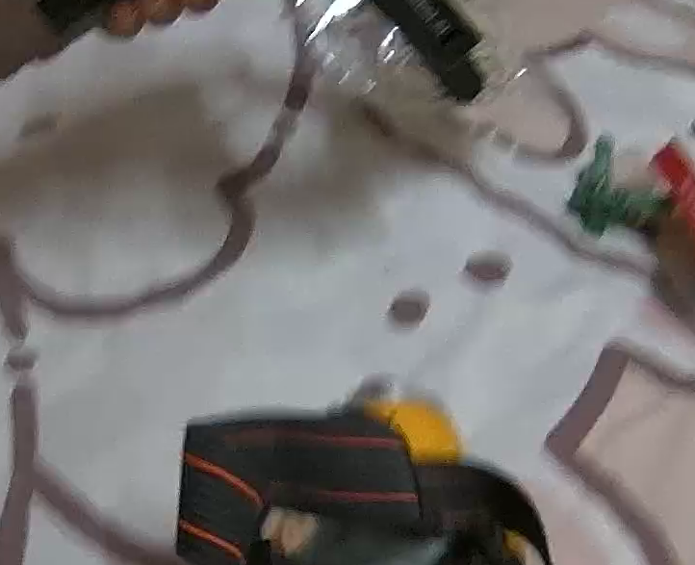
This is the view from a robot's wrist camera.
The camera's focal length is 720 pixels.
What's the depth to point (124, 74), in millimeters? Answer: 428 millimeters
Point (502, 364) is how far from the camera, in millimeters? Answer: 291 millimeters
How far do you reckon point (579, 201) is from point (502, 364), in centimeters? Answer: 11.6 centimeters
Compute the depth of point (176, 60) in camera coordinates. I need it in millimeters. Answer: 435 millimeters
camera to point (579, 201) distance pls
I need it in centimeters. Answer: 35.8 centimeters
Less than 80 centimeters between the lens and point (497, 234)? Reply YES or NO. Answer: YES
